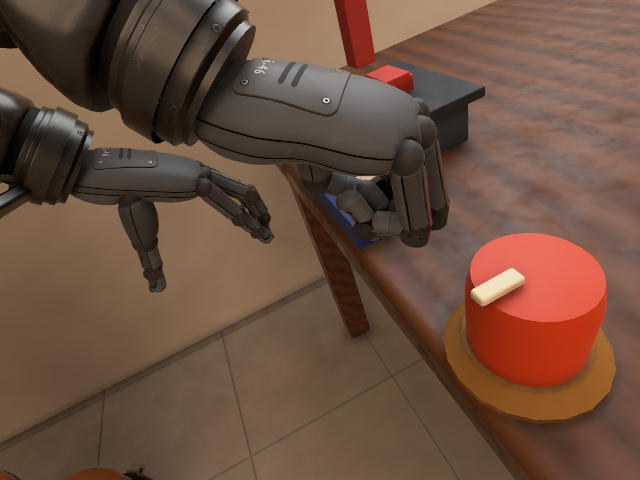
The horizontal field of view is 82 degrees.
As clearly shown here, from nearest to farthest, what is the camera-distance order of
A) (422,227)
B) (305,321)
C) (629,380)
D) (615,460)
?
(422,227) < (615,460) < (629,380) < (305,321)

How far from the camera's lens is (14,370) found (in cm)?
112.8

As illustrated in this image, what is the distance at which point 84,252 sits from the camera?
1015mm

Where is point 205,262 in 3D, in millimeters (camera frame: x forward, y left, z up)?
(1182, 370, -73)

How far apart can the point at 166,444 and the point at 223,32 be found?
126.1 centimetres

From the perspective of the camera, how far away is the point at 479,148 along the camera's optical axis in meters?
0.433

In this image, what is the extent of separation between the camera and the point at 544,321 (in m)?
0.178

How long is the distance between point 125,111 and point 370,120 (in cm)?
8.6

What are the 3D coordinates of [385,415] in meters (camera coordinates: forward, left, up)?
(0.986, -0.176, -0.473)

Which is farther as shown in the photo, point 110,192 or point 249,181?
point 249,181

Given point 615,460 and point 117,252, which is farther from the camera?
point 117,252

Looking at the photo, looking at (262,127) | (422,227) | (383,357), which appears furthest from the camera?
(383,357)

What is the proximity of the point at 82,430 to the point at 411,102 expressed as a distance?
4.946 ft

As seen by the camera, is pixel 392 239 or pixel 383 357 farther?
pixel 383 357

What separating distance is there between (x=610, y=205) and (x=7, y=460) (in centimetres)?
172.8

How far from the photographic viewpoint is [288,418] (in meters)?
1.052

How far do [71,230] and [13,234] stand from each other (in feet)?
0.406

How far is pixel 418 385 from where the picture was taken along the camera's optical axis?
1.021 meters

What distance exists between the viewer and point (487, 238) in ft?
1.074

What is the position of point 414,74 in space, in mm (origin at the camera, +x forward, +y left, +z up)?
(484, -125, 219)

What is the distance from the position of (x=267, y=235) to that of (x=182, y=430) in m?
1.056

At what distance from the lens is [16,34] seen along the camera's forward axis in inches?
4.37

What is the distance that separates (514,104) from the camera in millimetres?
485
